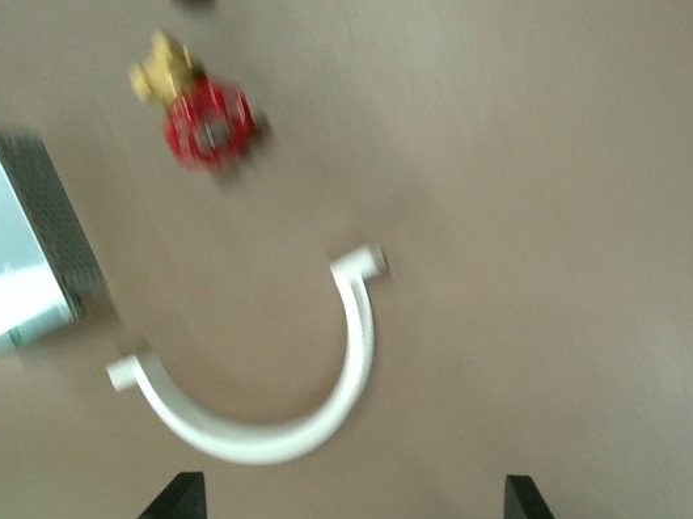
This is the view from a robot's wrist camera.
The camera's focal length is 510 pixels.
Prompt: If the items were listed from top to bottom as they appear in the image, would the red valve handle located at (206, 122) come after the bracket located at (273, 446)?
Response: No

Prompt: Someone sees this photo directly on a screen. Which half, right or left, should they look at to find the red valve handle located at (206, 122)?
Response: Left

